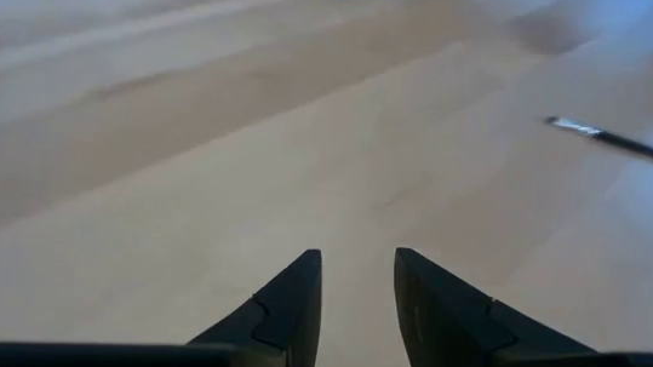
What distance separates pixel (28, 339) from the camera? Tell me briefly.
Pixel (28, 339) is at a depth of 0.129 meters.

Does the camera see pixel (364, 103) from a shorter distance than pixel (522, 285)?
No

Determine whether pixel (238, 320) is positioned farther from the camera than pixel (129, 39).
No

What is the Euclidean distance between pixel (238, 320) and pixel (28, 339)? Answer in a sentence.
Measured in 3D, the distance from pixel (238, 320) to pixel (28, 339) is 0.114 meters.

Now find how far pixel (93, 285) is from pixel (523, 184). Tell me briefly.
Straight-line distance, pixel (523, 184) to pixel (93, 285): 0.229 meters.

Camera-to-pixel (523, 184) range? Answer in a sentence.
From the look of it, pixel (523, 184) is 0.237 meters from the camera.

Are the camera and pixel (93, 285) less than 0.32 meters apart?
Yes

